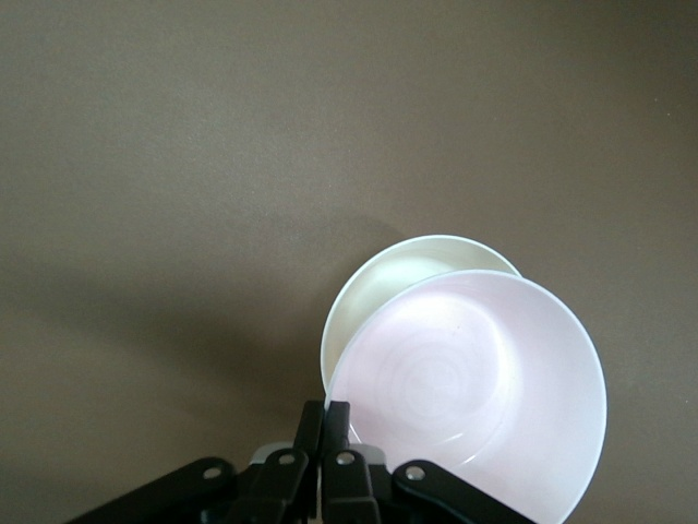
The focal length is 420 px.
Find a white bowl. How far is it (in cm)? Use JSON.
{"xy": [471, 376], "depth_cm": 20.7}
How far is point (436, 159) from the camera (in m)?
0.253
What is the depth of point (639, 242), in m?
0.286
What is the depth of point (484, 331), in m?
0.203
